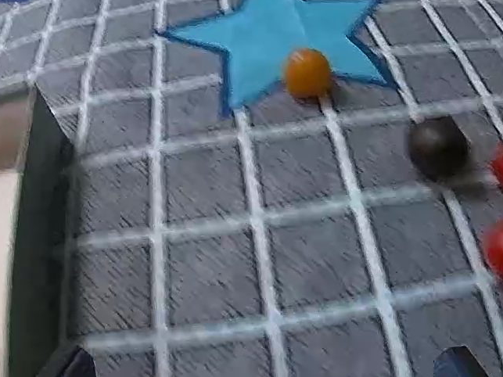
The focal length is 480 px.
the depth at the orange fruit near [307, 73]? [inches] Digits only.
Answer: 8.3
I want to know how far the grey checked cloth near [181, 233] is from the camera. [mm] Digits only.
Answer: 186
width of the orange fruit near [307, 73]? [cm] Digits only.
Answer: 2.3
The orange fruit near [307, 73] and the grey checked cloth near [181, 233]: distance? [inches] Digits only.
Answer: 3.6
